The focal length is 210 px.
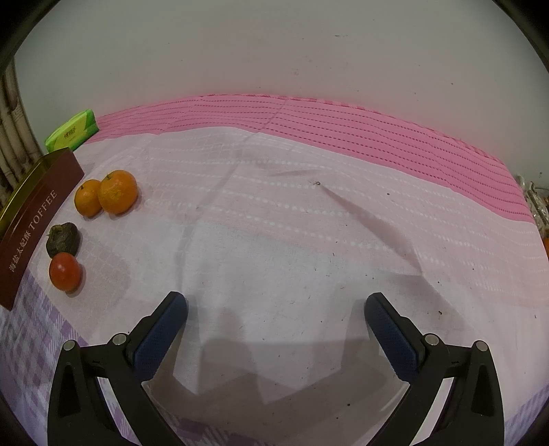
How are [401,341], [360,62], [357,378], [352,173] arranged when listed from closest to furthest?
1. [401,341]
2. [357,378]
3. [352,173]
4. [360,62]

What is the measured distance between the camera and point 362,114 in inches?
10.26

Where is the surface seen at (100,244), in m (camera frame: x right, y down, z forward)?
(-0.150, 0.009, 0.133)

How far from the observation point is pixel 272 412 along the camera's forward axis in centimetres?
7.5

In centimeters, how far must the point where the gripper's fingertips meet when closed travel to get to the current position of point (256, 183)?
8.5

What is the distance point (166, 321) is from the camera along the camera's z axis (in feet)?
0.27

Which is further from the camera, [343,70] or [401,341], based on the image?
[343,70]

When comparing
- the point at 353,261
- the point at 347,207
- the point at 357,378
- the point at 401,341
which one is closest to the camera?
the point at 401,341

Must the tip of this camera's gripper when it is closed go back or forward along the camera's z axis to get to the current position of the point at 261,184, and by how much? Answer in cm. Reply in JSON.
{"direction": "forward", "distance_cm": 3.3}

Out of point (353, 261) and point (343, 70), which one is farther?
point (343, 70)

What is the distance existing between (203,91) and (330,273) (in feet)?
1.27

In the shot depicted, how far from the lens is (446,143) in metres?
0.23

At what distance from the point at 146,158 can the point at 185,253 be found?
15.5 cm

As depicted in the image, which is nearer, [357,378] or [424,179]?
[357,378]

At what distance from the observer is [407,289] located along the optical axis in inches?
4.40

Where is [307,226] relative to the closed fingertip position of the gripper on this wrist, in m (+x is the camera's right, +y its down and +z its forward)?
(0.019, -0.041, 0.011)

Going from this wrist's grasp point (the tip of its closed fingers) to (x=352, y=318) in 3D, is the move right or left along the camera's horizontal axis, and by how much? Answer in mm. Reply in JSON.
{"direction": "right", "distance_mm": 41}

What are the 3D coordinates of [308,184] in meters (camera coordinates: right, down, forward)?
(0.025, -0.038, 0.159)

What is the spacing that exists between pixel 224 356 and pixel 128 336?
51 millimetres

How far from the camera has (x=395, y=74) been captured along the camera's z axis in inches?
8.45

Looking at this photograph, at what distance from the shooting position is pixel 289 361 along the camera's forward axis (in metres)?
0.09

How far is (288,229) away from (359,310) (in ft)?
0.22

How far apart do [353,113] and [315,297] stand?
0.27 metres

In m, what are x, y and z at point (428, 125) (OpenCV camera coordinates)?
(0.260, -0.185, 0.256)

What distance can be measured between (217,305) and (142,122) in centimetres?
35.5

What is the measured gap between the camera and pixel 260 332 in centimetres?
10.1

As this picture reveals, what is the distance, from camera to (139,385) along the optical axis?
0.04 metres
